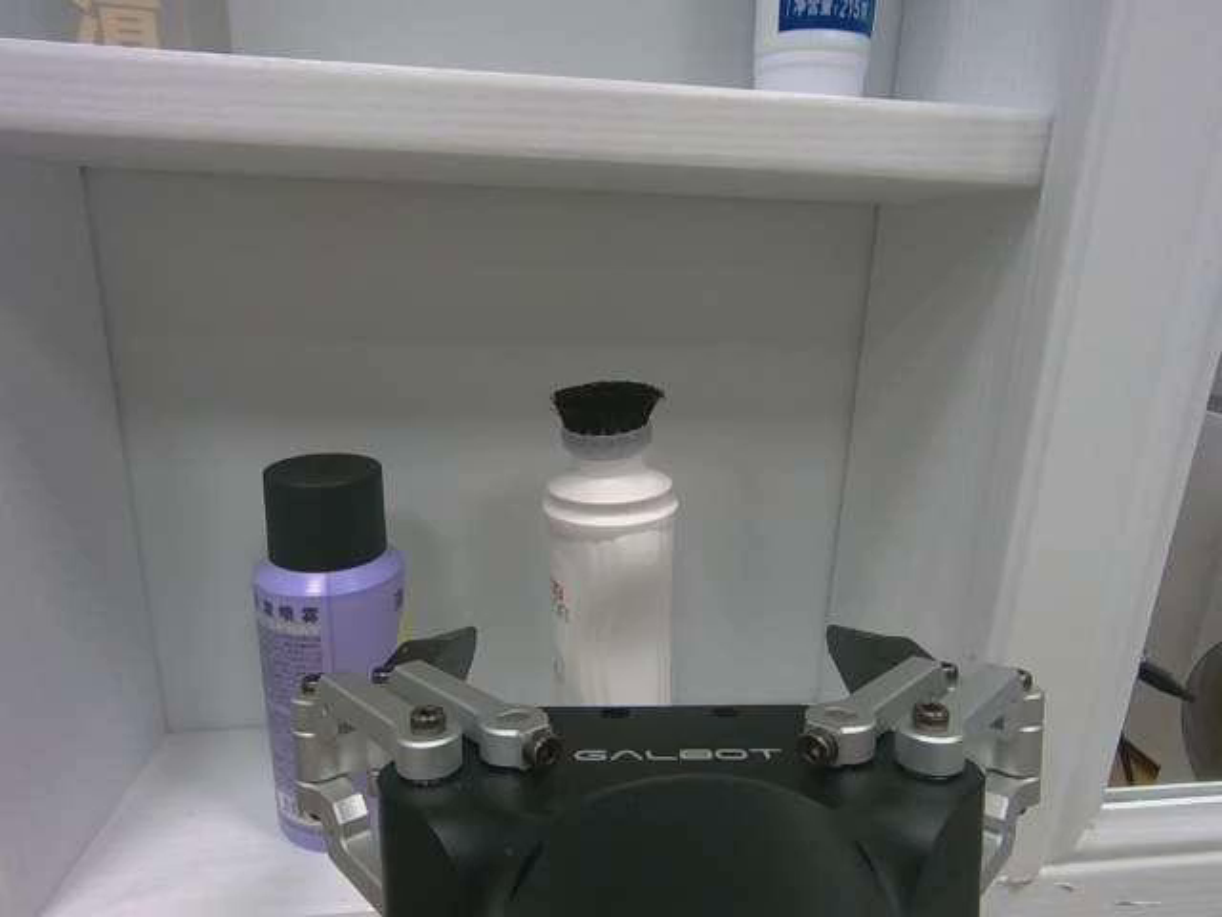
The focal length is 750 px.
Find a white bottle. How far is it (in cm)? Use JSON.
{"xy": [608, 511], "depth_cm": 20.9}
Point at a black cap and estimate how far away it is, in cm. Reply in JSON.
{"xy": [325, 511], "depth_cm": 21.4}
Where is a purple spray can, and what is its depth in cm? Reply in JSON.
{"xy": [329, 581], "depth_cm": 21.6}
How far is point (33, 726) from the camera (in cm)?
20.4
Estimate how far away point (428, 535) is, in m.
0.286
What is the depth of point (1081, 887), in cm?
22.0
